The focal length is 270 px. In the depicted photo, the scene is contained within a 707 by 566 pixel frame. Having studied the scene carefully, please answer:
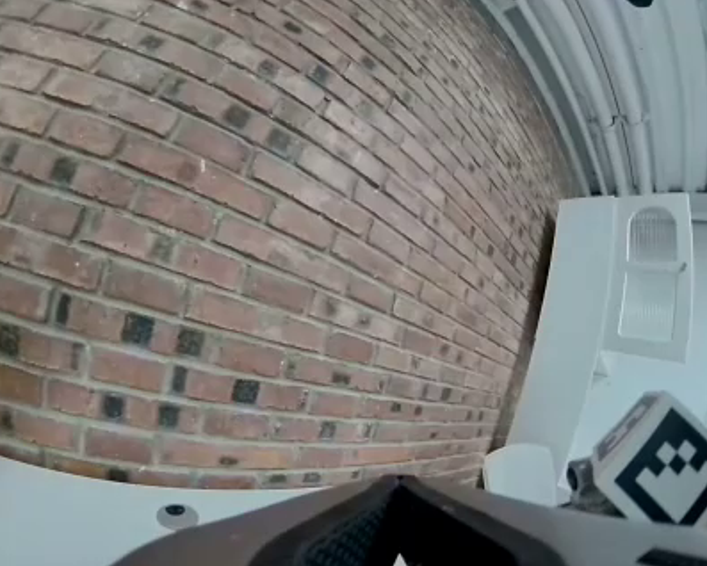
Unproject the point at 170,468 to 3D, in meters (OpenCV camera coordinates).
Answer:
(-0.305, 0.274, 0.323)

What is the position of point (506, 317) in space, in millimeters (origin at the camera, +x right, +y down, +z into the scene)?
(547, 108, 862)

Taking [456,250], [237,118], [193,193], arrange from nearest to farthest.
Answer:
[193,193]
[237,118]
[456,250]

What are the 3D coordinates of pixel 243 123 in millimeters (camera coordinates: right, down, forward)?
(-179, -261, 414)

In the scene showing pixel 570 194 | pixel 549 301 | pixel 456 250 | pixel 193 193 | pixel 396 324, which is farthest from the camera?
pixel 570 194

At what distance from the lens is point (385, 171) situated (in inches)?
22.25

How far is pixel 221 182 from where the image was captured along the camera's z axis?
0.399 metres

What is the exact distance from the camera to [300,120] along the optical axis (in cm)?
46.5

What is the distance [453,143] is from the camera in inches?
27.22

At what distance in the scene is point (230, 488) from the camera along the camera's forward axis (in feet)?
1.207

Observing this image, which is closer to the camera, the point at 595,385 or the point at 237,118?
the point at 237,118

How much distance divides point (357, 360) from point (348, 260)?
7.78 inches

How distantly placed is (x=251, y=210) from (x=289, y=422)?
0.365 metres

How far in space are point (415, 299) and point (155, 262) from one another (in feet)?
1.649

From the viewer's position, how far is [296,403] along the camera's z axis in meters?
0.449

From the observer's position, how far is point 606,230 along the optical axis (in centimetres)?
81.1

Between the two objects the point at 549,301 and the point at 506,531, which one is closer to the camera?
the point at 506,531

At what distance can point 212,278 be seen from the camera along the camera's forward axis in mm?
390

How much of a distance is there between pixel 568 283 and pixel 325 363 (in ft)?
3.195

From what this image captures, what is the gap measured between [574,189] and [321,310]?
1.830m

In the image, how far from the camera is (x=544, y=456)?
0.567 m

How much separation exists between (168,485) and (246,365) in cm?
24.3

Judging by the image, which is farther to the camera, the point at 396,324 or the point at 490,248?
the point at 490,248
